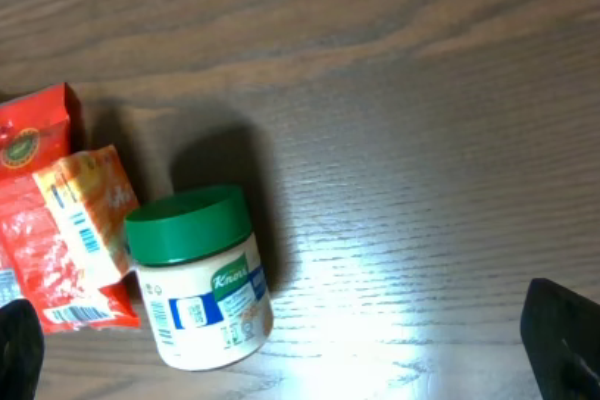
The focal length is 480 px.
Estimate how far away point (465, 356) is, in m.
0.270
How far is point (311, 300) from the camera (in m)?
0.289
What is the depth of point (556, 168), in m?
0.237
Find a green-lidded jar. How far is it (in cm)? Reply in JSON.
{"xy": [190, 231], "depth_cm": 23.2}
